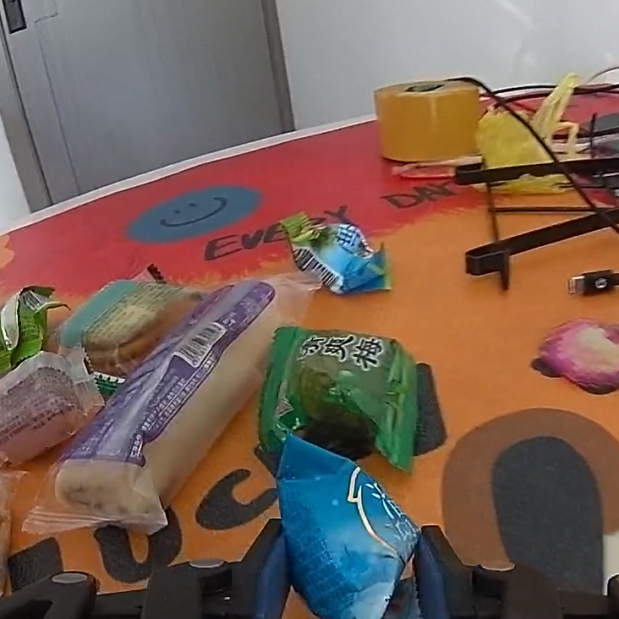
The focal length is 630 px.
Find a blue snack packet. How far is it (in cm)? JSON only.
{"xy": [347, 556], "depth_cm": 12.0}
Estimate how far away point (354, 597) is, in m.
0.115
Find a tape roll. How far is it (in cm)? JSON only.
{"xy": [427, 120], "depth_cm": 41.3}
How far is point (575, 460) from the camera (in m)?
0.201
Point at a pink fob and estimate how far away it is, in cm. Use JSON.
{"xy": [594, 355], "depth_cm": 23.8}
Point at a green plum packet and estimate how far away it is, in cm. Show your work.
Location: (338, 395)
Edges: (261, 388), (419, 406)
Size in the image = sqrt((419 - 261)**2 + (406 - 388)**2) = 159 px
True size ~ 5.4 cm
Depth = focal length * true size / size in the image = 630 * 5.4 / 159 = 21.4 cm
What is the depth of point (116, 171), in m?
1.737
